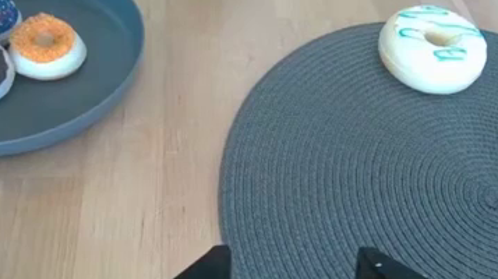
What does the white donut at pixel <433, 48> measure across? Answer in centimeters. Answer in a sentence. That'd be about 8.3 cm.
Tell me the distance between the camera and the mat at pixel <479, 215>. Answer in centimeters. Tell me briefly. Around 29.6 cm.
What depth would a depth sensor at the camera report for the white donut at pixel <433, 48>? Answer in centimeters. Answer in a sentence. It's 34.1 cm away.
